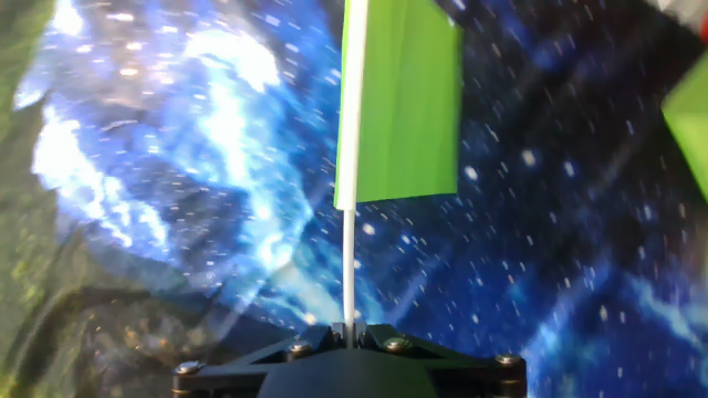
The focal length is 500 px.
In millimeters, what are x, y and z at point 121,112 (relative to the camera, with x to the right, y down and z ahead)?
(-245, -85, 520)

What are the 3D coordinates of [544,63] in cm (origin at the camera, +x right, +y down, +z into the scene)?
(17.2, -12.0, 46.1)

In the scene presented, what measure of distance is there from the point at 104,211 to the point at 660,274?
55.6 cm

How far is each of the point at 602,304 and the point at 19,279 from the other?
61.1 cm

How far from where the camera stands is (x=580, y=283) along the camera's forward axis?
1.555 ft

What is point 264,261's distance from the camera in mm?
514

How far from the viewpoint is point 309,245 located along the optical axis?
0.507 m

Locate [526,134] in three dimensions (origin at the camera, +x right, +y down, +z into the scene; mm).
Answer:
(157, -56, 468)

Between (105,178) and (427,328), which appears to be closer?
(427,328)

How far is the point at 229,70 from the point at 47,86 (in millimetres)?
201

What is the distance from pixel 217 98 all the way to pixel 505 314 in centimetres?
35.6

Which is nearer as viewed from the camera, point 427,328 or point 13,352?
point 427,328

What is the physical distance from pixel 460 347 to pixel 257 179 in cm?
26.3

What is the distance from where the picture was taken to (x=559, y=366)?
0.484 metres

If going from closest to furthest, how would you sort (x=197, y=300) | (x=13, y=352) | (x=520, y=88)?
(x=520, y=88) < (x=197, y=300) < (x=13, y=352)

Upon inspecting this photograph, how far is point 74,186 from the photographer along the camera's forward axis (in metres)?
0.535

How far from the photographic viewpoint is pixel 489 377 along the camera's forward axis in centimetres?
12.1

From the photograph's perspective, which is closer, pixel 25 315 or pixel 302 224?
pixel 302 224

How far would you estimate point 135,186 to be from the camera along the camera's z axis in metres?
0.525

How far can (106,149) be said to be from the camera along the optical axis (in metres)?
0.526

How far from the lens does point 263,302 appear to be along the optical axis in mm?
519

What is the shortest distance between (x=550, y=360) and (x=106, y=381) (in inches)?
18.46

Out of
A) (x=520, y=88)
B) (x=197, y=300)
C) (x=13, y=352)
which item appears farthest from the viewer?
(x=13, y=352)
